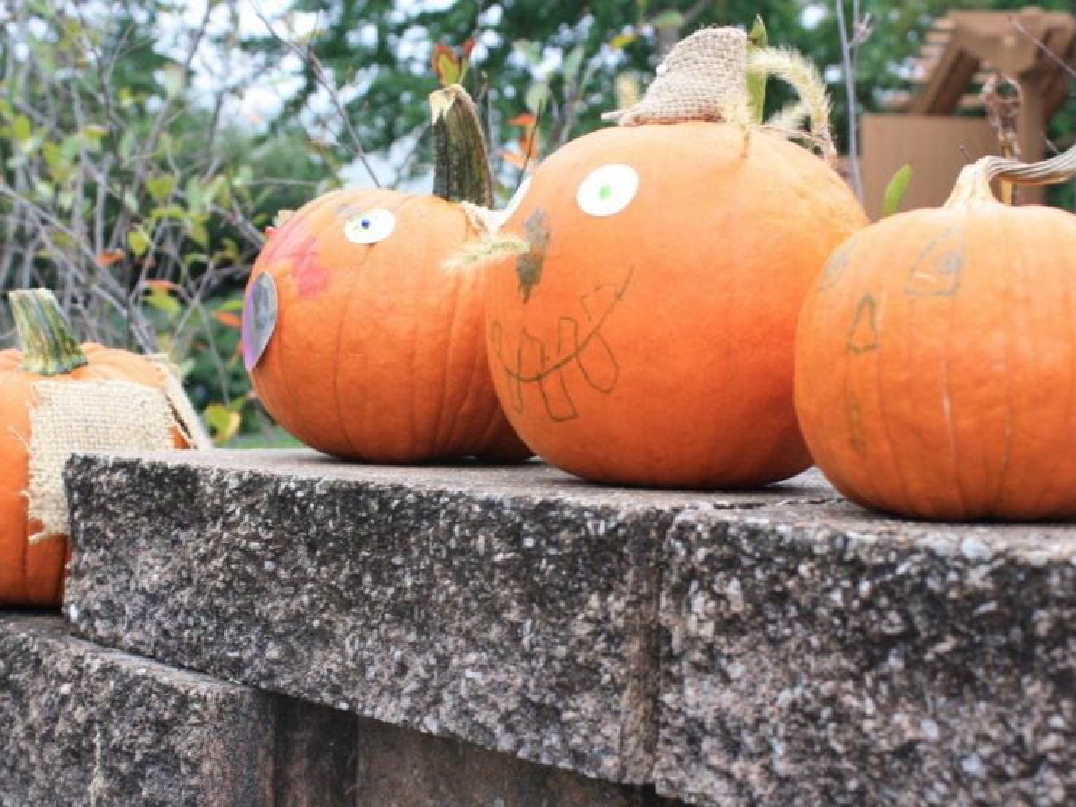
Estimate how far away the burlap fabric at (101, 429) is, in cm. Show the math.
Opposite edges: (65, 381), (65, 536)
True size ≈ 30.2 cm
Apparent size = 536 - 381 = 155 px
Focal length ≈ 1250 px
Depth = focal length · true size / apparent size = 1250 · 30.2 / 155 = 243.5 cm
